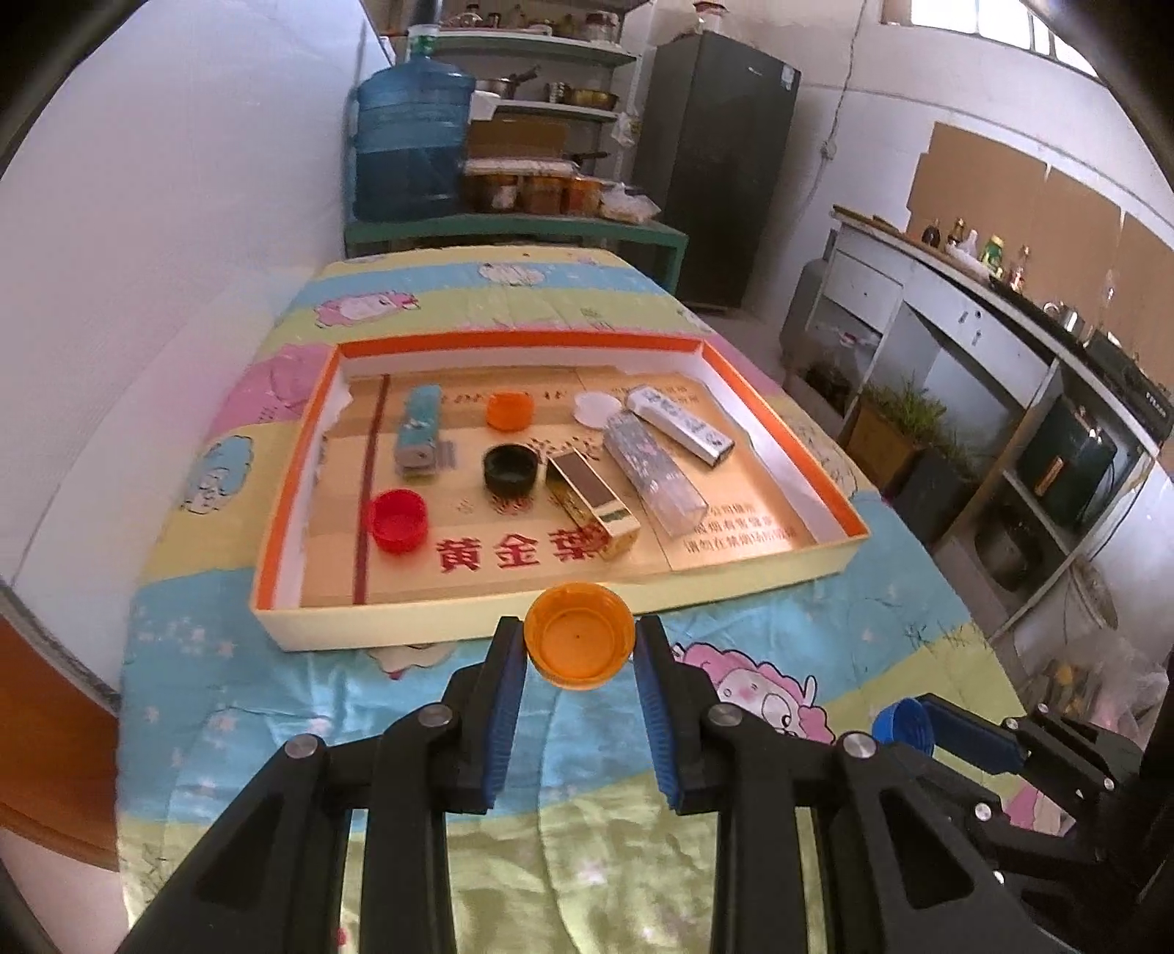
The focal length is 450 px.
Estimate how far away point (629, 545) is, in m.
0.221
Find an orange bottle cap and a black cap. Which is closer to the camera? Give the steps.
Orange bottle cap: pixel (578, 635), depth ≈ 12.7 cm
Black cap: pixel (508, 470), depth ≈ 23.6 cm
Depths: 12.7 < 23.6
Answer: orange bottle cap
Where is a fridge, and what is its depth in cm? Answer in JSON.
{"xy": [709, 162], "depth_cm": 150.9}
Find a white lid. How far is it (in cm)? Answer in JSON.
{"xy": [599, 408], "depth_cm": 28.6}
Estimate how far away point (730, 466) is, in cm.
28.7
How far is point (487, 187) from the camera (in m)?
0.825
